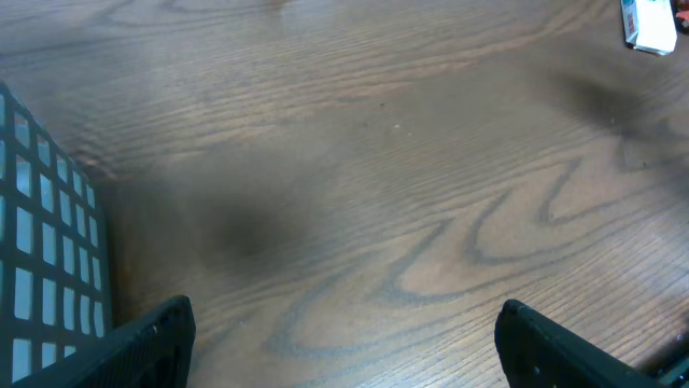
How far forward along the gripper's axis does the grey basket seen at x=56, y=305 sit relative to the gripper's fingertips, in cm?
8.2 cm
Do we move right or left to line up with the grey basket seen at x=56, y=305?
Left
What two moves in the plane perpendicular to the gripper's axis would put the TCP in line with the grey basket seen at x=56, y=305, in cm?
16.9 cm left / 7.5 cm down
